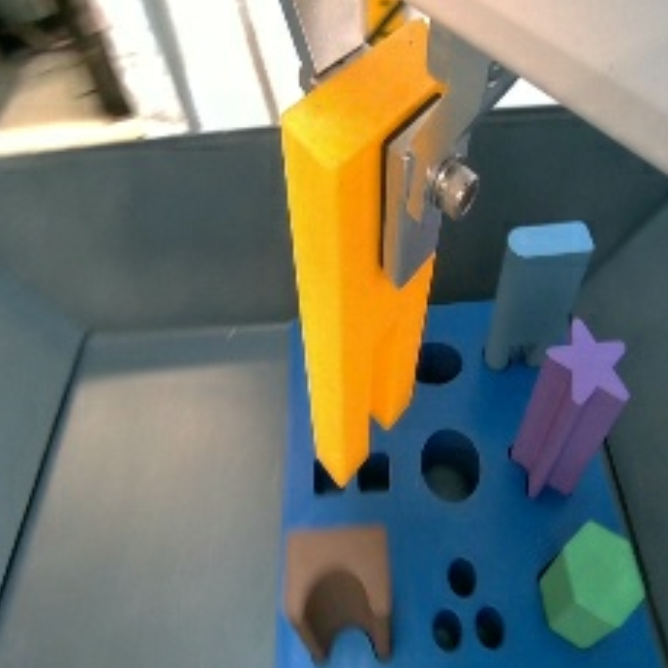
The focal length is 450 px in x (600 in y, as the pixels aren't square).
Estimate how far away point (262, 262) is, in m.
0.427
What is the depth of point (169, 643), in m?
0.332
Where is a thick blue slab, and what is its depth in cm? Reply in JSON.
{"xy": [509, 535], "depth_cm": 30.5}
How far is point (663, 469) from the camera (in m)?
0.336
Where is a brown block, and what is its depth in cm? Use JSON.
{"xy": [338, 579], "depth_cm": 21.6}
